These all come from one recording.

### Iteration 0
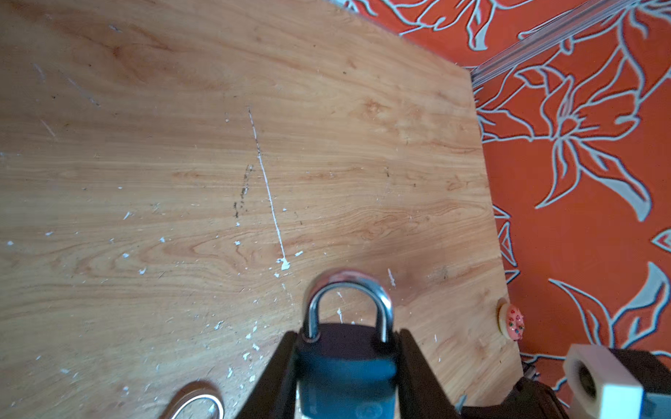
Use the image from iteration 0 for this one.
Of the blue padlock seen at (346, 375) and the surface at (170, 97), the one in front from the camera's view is the blue padlock seen at (346, 375).

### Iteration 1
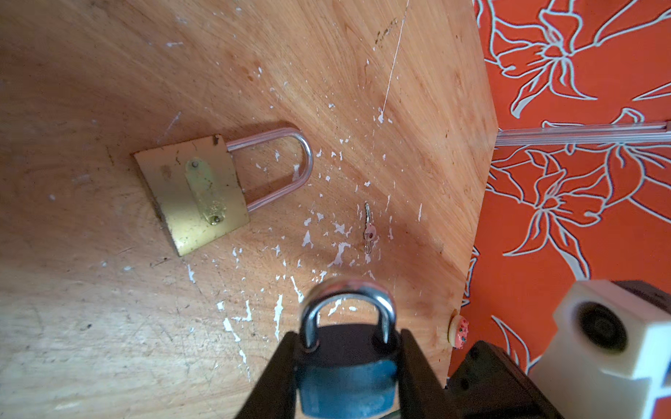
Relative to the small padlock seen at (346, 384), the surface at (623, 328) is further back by 2.6 centimeters.
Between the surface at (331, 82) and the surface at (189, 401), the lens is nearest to the surface at (189, 401).
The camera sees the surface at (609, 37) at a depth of 45.2 centimeters.
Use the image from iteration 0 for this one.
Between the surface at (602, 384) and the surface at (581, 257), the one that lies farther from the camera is the surface at (581, 257).
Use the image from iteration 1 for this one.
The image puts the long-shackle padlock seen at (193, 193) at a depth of 14.2 centimeters.

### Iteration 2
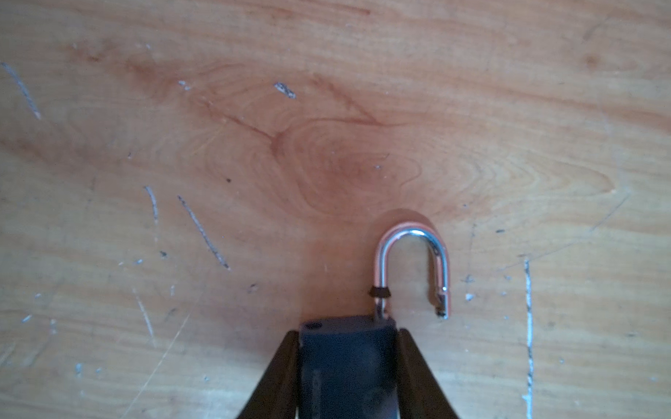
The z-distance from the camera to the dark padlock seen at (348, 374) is 9.2 centimeters.
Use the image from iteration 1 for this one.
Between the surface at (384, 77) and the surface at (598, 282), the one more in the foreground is the surface at (598, 282).
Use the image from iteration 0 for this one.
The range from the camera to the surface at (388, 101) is 42.7 centimeters.
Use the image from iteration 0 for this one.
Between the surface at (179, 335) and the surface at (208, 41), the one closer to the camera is the surface at (179, 335).
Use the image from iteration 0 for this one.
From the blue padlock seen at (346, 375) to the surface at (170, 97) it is 28.1 centimeters.
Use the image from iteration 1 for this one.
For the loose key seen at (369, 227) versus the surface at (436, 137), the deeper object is the surface at (436, 137).
